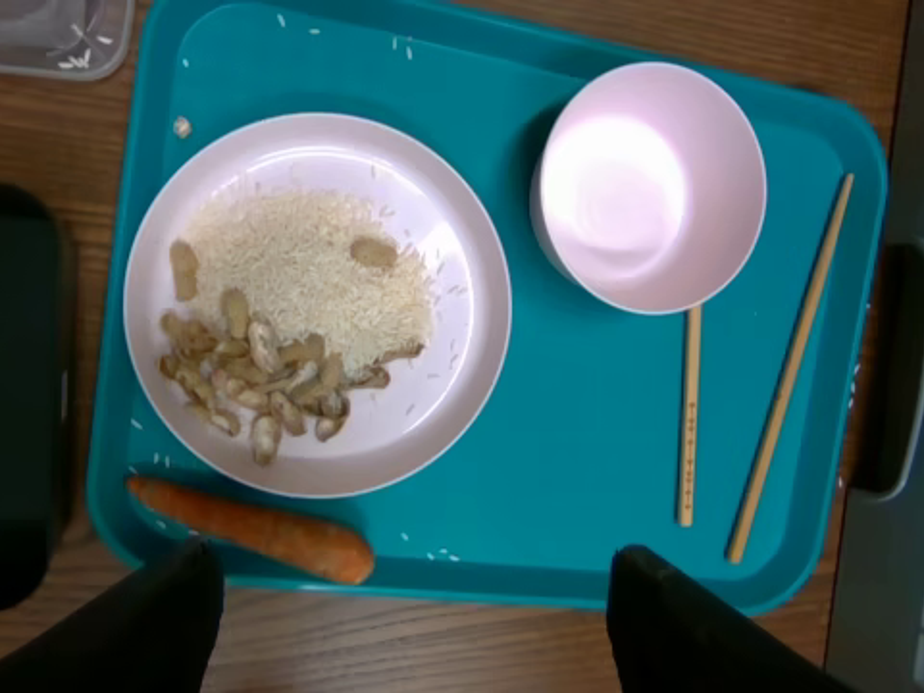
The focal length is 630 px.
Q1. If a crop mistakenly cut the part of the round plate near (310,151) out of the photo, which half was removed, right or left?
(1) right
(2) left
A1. (2)

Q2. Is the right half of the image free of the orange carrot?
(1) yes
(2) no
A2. (1)

